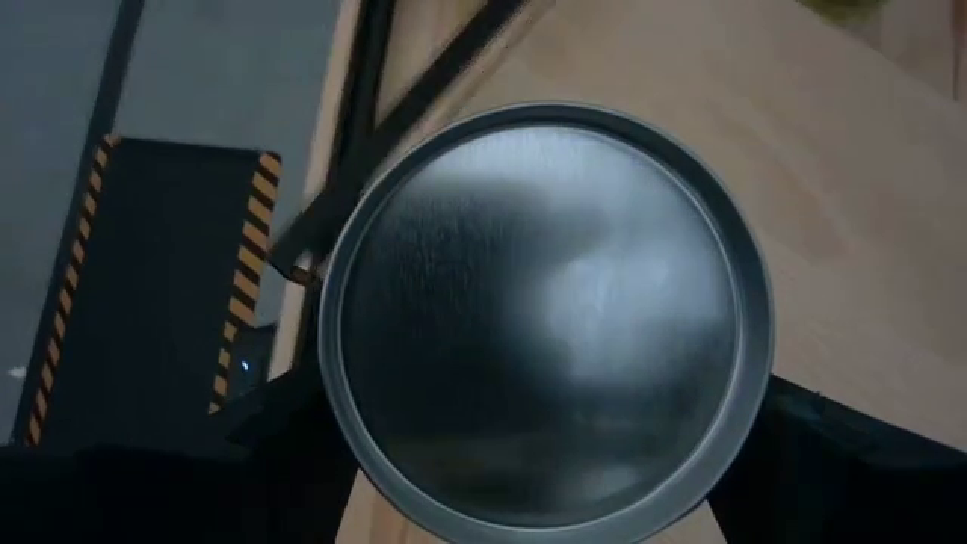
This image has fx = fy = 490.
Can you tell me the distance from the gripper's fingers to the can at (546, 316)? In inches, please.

Something like 1.5 inches.

